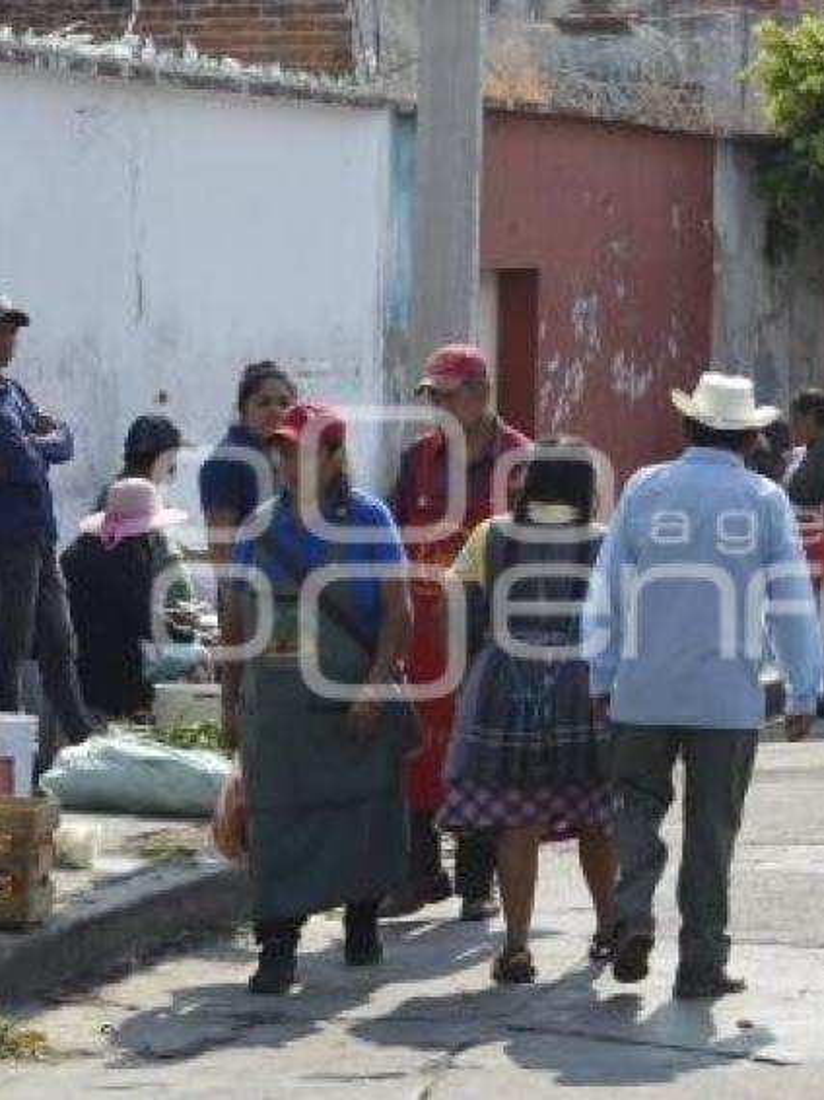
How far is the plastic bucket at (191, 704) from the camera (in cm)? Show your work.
Opposite edges: (152, 706), (221, 701)
Physical size ≈ 28.0 cm
Apparent size = sqrt((221 - 152)^2 + (706 - 701)^2) = 69 px
Focal length ≈ 3240 px
Depth = focal length * physical size / apparent size = 3240 * 28.0 / 69 = 1314.8 cm
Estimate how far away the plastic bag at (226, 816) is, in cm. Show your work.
Opposite edges: (232, 771), (232, 862)
Physical size ≈ 28.7 cm
Apparent size = 862 - 771 = 91 px
Depth = focal length * physical size / apparent size = 3240 * 28.7 / 91 = 1021.8 cm
